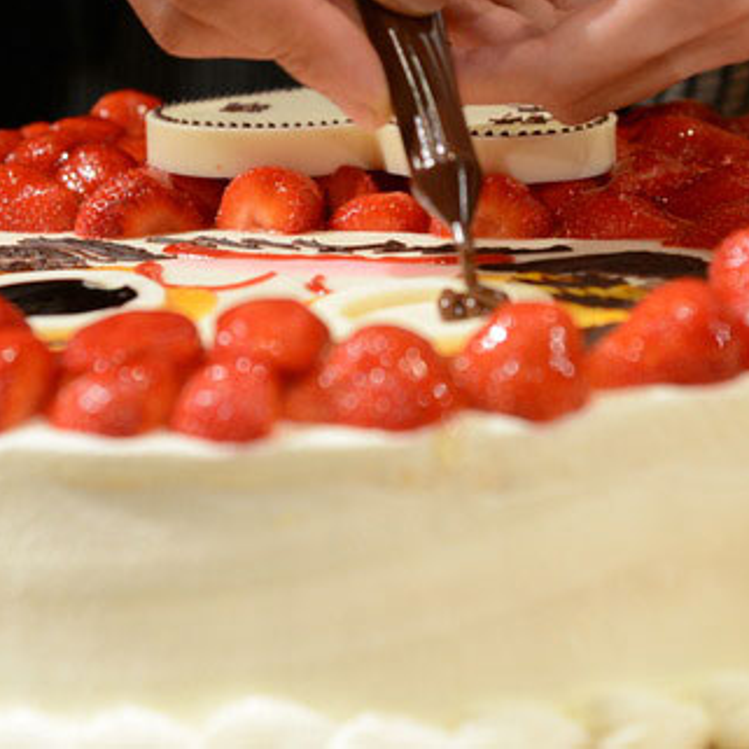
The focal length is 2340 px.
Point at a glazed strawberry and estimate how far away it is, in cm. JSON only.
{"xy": [668, 341], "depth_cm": 50.9}
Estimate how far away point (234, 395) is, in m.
0.49
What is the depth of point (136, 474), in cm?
49.2
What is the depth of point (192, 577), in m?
0.49
